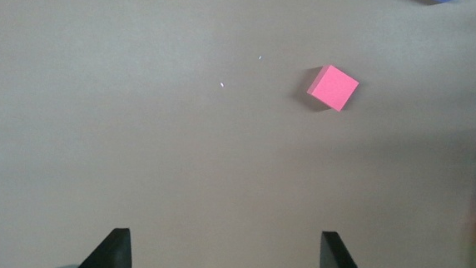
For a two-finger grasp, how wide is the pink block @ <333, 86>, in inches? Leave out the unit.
2.6
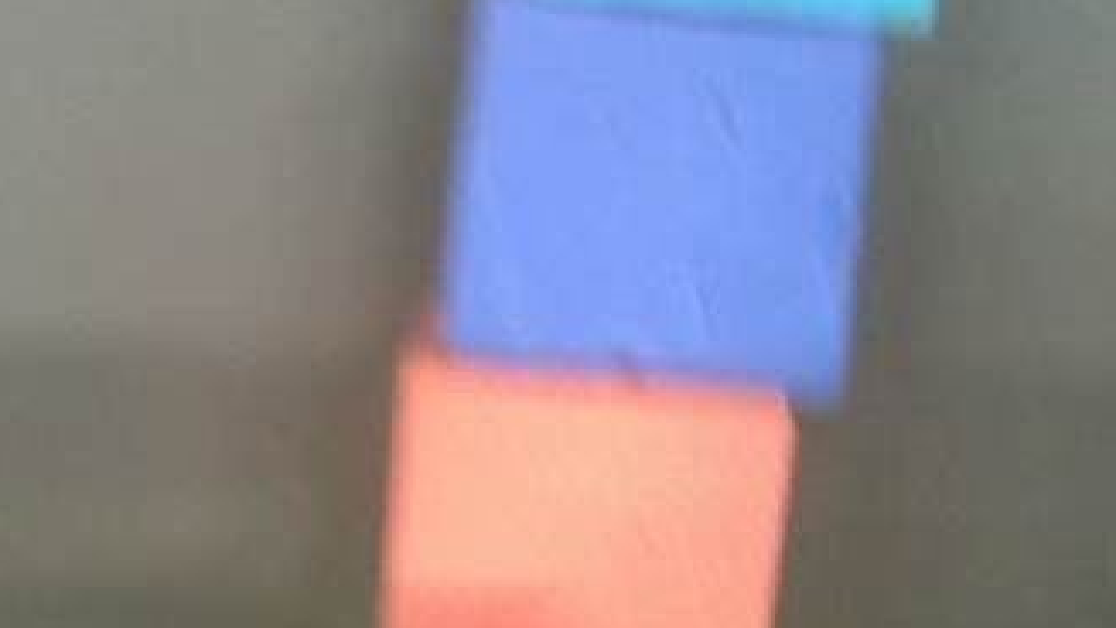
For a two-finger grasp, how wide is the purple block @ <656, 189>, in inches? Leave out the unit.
2.5
